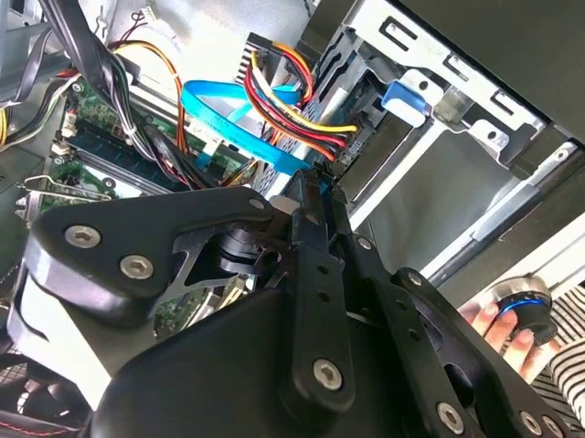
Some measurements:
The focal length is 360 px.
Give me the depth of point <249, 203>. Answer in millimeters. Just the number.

109

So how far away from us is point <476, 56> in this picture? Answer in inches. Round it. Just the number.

4

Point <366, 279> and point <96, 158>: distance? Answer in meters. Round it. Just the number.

0.25

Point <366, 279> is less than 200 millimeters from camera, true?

Yes.

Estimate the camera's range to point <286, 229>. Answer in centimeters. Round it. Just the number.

12

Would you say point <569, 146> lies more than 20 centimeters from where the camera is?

No.

